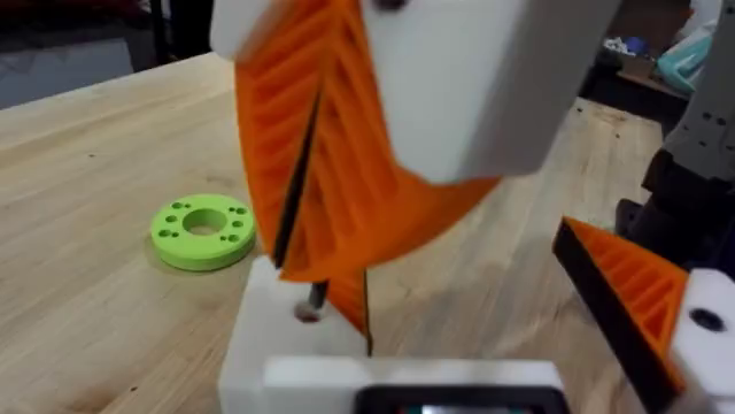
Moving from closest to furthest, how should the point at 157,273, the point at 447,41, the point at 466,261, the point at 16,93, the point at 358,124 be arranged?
the point at 447,41 → the point at 358,124 → the point at 157,273 → the point at 466,261 → the point at 16,93

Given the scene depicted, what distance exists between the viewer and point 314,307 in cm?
15.8

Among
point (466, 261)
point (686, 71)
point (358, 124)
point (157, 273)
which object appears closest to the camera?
point (358, 124)

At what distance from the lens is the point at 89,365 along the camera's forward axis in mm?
279

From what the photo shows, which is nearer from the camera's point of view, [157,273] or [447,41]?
[447,41]

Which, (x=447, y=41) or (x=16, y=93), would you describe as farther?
(x=16, y=93)

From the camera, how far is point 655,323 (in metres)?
0.168

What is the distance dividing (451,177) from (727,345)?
0.152 metres

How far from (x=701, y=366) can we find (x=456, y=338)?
0.715ft

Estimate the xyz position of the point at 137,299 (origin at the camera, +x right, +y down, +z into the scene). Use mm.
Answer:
(-176, 69, 325)

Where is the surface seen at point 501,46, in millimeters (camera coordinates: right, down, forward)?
(21, -25, 63)

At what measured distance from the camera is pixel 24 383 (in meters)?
0.264

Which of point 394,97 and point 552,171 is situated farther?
point 552,171

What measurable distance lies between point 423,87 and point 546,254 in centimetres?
42.4

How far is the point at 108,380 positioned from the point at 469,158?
299 millimetres

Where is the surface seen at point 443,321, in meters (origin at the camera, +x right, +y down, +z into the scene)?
(0.068, 0.093, 0.355)

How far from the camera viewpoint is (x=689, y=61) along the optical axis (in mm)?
1622

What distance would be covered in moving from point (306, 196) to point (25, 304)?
314 millimetres

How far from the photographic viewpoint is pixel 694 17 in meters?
1.653

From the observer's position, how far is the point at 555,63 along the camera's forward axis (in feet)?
0.229

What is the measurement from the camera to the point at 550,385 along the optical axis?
3.74 inches

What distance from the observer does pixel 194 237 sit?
0.359 meters

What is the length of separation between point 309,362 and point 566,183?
1.854 feet
